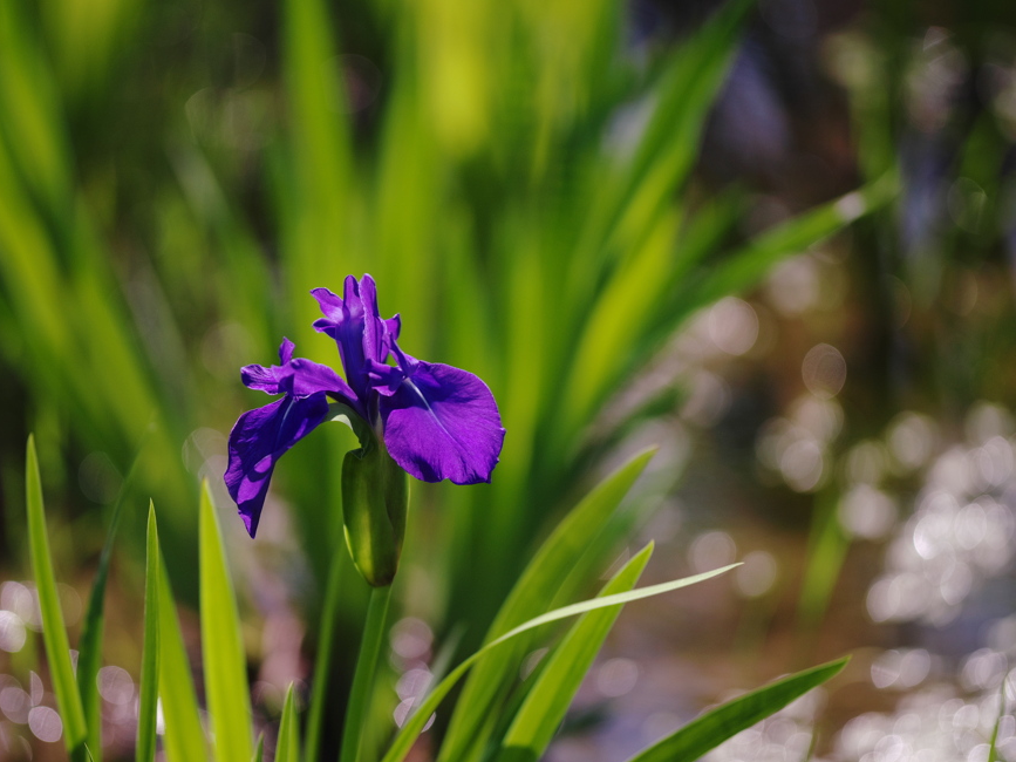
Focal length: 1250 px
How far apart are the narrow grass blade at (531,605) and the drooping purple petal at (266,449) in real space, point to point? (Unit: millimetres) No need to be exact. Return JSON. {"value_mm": 173}
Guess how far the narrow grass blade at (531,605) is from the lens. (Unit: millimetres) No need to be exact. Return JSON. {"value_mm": 533}
